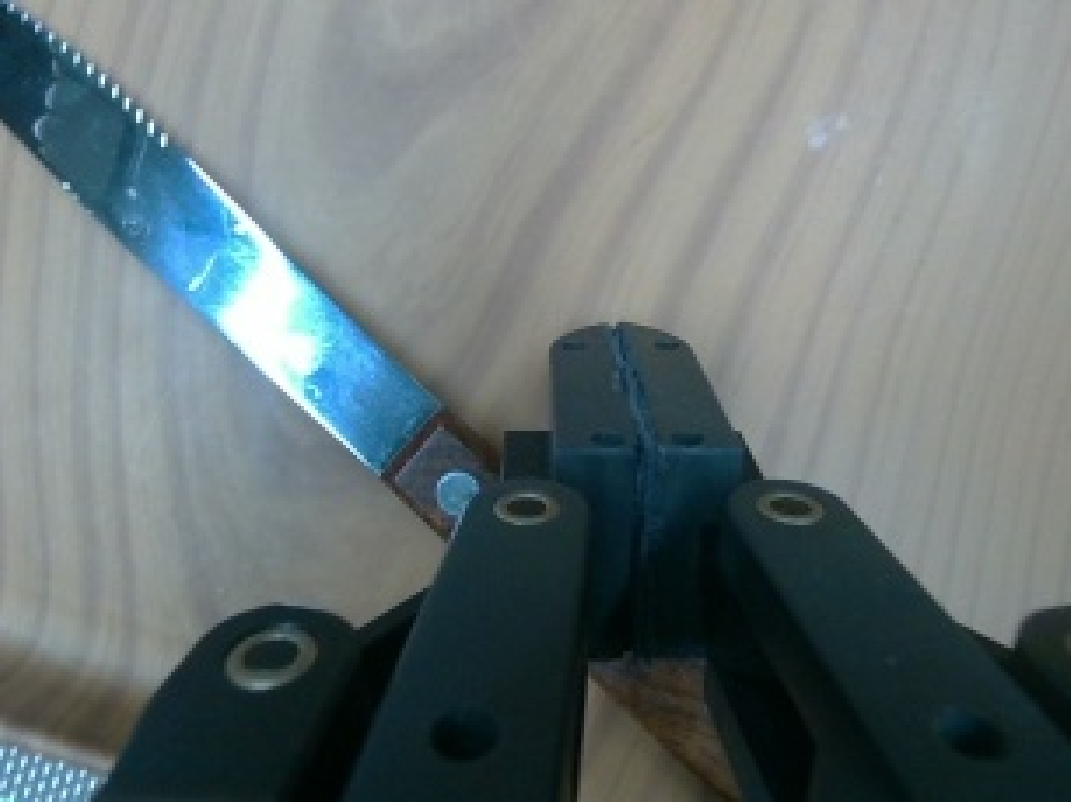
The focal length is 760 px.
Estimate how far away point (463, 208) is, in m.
0.111
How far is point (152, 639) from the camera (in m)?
0.113
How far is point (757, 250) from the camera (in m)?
0.111
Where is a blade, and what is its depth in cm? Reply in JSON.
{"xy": [61, 106], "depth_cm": 11.0}
